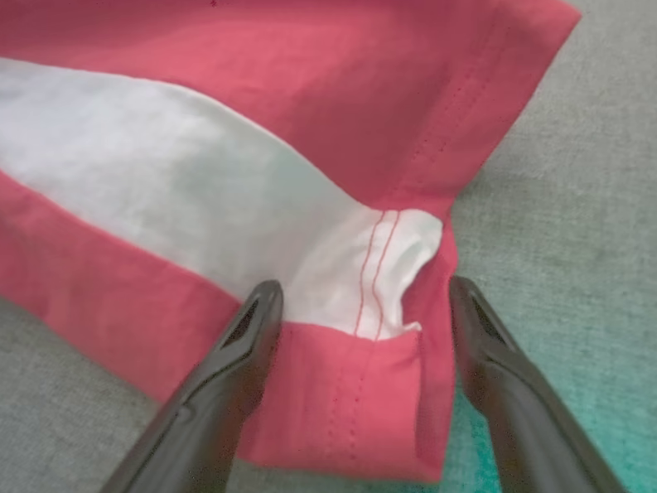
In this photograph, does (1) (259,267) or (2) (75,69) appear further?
(2) (75,69)

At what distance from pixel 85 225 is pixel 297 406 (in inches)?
2.64

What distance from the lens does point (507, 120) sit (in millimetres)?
104

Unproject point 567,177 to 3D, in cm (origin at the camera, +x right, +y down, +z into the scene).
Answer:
(7.4, -2.1, 12.1)

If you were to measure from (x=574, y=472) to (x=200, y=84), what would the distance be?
11.3cm

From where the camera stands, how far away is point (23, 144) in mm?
115

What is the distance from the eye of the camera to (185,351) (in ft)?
0.31

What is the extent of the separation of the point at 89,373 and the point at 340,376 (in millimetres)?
77

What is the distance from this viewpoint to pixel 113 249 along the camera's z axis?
0.10 meters

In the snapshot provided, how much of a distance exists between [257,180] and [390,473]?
0.235 feet

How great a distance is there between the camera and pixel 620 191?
0.11 metres

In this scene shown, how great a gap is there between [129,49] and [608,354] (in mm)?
153

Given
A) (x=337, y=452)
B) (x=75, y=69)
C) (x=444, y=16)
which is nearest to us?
(x=337, y=452)

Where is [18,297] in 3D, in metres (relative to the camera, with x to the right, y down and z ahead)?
(-0.090, 0.015, 0.122)

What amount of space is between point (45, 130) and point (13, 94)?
24 mm

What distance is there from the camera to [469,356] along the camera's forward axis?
82 mm

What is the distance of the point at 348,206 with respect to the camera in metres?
0.11

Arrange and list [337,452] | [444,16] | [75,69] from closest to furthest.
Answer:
[337,452] → [444,16] → [75,69]

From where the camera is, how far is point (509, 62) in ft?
0.33

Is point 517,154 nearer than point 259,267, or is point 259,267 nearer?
point 259,267

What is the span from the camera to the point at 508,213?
0.12 metres

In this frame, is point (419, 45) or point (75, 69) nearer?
point (419, 45)

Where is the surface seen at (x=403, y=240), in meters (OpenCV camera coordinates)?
(0.019, -0.001, 0.105)
